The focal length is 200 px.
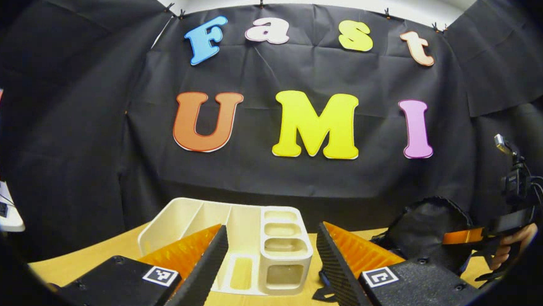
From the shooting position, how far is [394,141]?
732mm

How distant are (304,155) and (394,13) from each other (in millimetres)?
1216

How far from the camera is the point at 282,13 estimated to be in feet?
2.873

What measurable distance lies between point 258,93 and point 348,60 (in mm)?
472

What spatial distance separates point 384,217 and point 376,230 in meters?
0.073

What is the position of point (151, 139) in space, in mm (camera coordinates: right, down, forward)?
(-536, -60, 765)

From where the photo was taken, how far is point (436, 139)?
674 mm

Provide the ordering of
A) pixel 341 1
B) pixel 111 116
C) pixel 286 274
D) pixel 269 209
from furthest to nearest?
pixel 341 1
pixel 111 116
pixel 269 209
pixel 286 274

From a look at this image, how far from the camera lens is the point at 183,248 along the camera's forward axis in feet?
0.342

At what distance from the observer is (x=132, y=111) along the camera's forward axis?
765 millimetres

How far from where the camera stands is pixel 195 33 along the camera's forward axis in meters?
0.891

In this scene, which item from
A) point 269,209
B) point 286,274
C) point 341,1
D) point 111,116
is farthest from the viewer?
point 341,1

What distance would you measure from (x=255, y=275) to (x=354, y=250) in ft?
1.327

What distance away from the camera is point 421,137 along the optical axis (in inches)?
27.58

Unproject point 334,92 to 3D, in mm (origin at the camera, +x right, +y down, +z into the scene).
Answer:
(271, -294, 789)

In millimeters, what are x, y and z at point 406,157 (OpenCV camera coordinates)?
(577, 30, 712)

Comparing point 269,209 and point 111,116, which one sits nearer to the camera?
point 269,209

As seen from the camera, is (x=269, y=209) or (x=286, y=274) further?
(x=269, y=209)

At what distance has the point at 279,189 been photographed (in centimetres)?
76.1

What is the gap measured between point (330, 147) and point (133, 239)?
0.827 m

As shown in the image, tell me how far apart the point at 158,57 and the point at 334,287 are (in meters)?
1.189

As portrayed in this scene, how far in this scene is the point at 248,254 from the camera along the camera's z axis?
493 mm

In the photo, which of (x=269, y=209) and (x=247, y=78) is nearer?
(x=269, y=209)
